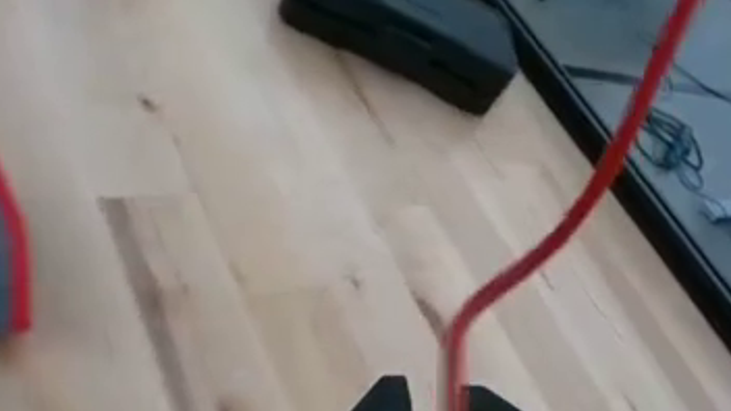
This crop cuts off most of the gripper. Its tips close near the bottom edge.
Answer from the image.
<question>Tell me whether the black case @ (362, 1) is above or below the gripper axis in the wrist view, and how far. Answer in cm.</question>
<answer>up: 7.9 centimetres</answer>
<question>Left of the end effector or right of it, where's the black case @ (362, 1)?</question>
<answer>left</answer>
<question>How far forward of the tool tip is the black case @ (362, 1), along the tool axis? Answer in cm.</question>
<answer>34.7 centimetres</answer>
